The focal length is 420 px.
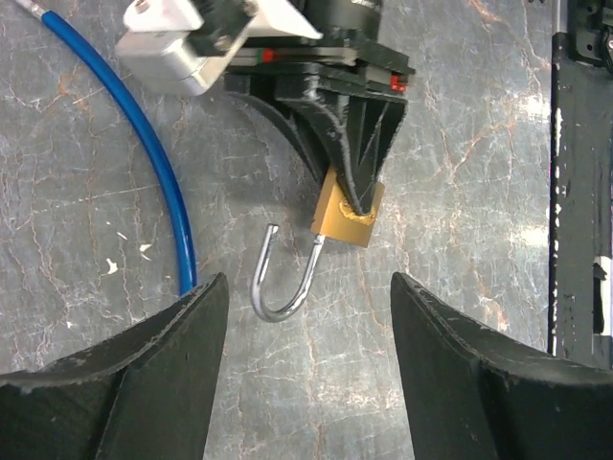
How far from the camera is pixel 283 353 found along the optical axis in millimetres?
303

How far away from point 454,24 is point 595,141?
0.170 metres

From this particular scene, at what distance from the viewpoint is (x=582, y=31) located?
0.384 meters

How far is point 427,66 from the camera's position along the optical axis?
35.7 cm

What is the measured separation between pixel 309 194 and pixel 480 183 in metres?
0.149

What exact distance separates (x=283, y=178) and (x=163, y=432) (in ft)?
0.816

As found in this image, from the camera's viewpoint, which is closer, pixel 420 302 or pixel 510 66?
pixel 420 302

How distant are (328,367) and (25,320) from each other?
0.210 metres

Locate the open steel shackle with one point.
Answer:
[260,282]

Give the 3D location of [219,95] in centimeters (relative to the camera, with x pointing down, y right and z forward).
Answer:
(-10.4, -6.7, 32.0)

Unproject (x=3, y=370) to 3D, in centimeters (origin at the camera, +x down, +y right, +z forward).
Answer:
(9.1, -19.7, 26.9)

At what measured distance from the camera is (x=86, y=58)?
0.296 m

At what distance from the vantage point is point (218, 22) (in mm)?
152

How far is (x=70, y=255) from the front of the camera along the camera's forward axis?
0.285 m

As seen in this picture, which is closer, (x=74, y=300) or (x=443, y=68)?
(x=74, y=300)

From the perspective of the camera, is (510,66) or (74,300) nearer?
(74,300)

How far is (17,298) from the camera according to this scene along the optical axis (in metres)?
0.276

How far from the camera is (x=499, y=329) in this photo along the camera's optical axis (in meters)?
0.337
